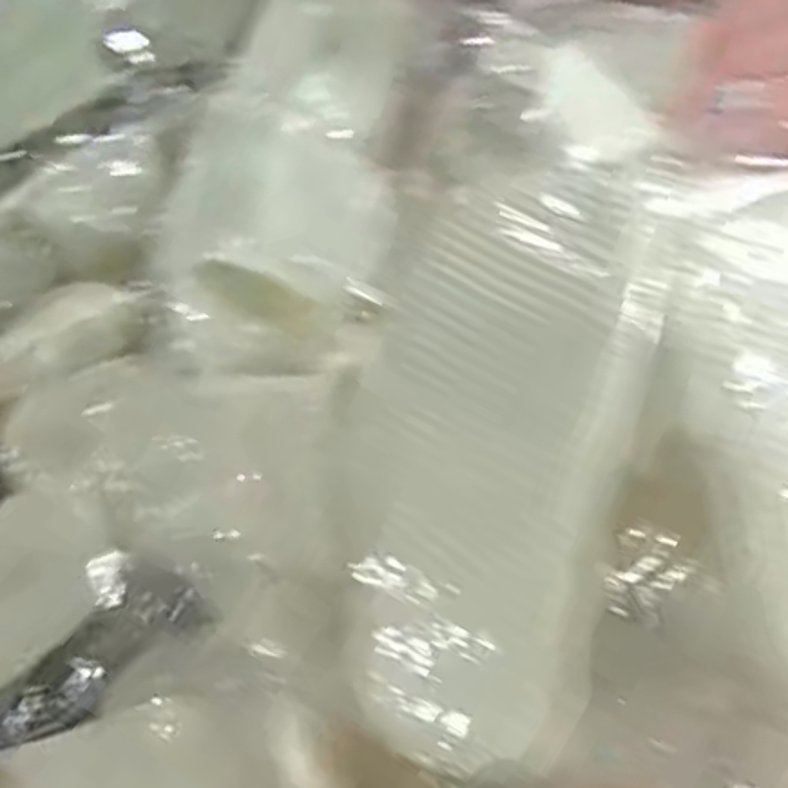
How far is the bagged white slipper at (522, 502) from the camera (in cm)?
40.9
